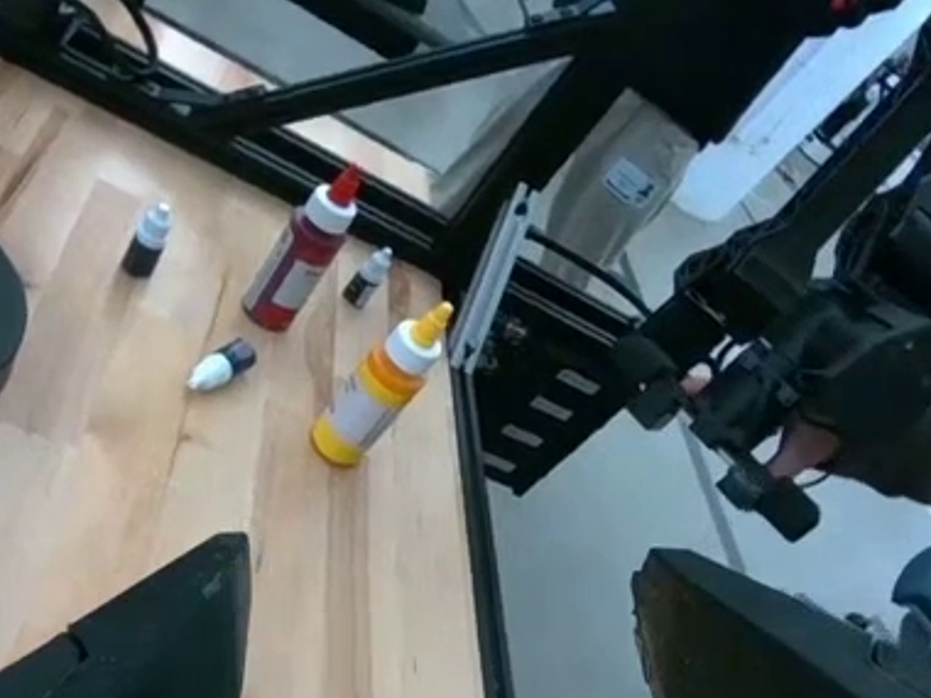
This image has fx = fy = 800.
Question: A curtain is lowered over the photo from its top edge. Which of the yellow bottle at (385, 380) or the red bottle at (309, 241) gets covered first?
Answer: the red bottle

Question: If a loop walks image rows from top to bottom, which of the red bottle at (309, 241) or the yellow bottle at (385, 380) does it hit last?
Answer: the yellow bottle

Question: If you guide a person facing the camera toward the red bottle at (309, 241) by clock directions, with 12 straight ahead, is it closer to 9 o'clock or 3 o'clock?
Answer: 3 o'clock

